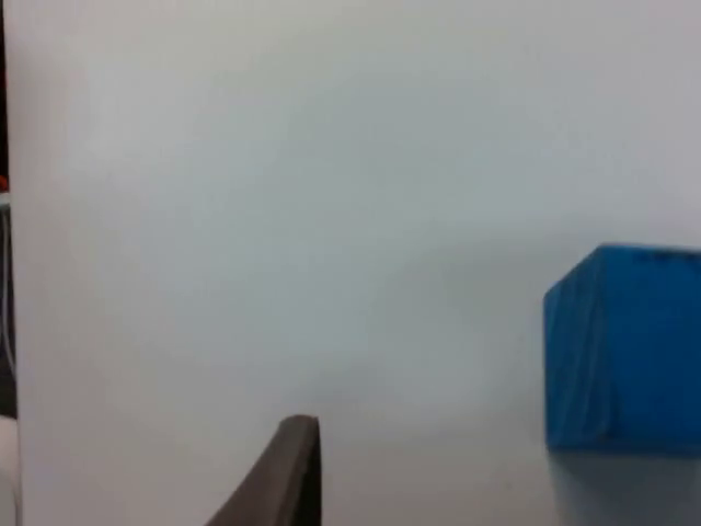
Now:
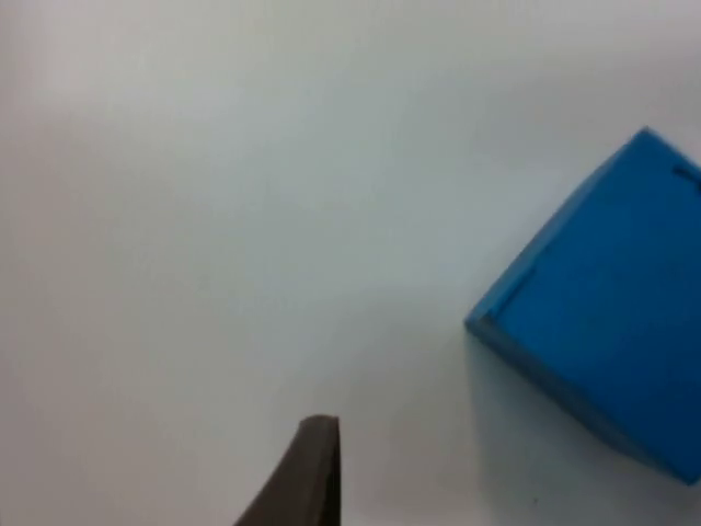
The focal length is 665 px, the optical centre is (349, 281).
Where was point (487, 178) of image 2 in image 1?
[454, 225]
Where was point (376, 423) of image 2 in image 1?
[370, 422]
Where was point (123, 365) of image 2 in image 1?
[148, 375]
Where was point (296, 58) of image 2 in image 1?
[301, 132]
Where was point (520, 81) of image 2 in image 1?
[475, 155]
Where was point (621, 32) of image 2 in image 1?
[547, 123]
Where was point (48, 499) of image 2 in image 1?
[72, 498]
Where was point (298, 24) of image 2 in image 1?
[302, 108]
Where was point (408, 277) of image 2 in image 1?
[394, 301]
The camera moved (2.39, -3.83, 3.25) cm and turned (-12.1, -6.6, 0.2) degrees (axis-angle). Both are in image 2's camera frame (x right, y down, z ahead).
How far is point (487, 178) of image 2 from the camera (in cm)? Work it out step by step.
Same point in image 1: (454, 225)
Lens distortion: small
Without the rotation = (454, 225) rotated by (12.1, 6.6, -0.2) degrees = (540, 75)
Parallax in y = 75 - 178 = -103 px
Pixels from centre = 75 - 281 = -206 px
Depth = (focal length × move down - pixels from centre × move ahead) / parallax = (665 × (-3.83) - (-206) × 3.25) / (-103) = (-2546.95 - (-669.5)) / (-103) = -1877.45 / (-103) = 18.2 cm
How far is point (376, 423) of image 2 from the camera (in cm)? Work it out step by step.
Same point in image 1: (370, 422)
Lens distortion: small
Without the rotation = (370, 422) rotated by (12.1, 6.6, -0.2) degrees = (447, 280)
Parallax in y = 280 - 423 = -143 px
Pixels from centre = 280 - 281 = -1 px
Depth = (focal length × move down - pixels from centre × move ahead) / parallax = (665 × (-3.83) - (-1) × 3.25) / (-143) = (-2546.95 - (-3.25)) / (-143) = -2543.7 / (-143) = 17.8 cm
